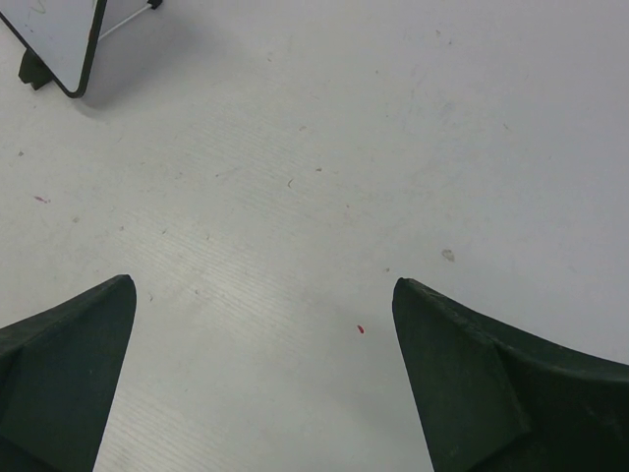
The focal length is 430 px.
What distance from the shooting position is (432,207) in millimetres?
382

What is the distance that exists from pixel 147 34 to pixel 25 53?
119 millimetres

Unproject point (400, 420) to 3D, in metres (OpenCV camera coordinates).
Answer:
(0.063, 0.137, 0.323)

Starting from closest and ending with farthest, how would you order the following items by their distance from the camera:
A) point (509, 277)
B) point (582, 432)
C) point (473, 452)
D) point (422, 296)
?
point (582, 432) < point (473, 452) < point (422, 296) < point (509, 277)

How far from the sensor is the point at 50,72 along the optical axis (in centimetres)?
38.3

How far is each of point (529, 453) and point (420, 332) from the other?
53mm

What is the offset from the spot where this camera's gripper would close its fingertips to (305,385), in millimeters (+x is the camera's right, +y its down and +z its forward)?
(11, 96, 178)

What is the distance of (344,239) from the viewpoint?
36.7 centimetres

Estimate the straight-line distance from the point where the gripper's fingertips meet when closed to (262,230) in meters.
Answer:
0.220

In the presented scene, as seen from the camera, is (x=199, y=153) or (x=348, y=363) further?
(x=199, y=153)

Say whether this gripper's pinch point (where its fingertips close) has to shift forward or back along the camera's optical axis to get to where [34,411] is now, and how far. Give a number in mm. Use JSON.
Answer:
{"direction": "back", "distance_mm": 66}

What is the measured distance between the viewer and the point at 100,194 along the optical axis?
14.45 inches

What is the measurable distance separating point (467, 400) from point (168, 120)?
374mm

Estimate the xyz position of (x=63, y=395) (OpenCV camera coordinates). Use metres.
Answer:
(-0.059, 0.038, 0.094)

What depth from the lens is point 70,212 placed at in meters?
0.359

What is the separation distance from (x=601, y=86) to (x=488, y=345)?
450 mm

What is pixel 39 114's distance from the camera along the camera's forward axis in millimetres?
390

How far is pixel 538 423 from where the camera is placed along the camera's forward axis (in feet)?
0.246

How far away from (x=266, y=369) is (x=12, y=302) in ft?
0.725

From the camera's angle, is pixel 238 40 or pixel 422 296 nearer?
pixel 422 296

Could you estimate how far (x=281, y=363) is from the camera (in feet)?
1.084

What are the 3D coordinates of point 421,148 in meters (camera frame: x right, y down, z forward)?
(0.096, -0.079, 0.401)

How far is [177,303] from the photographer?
13.39 inches

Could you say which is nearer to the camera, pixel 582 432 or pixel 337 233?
pixel 582 432

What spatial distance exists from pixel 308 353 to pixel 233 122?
0.726 ft

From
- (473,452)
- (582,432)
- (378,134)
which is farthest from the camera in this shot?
(378,134)

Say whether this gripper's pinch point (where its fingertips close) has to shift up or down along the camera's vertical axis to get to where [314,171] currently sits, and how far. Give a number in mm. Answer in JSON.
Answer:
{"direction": "up", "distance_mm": 76}
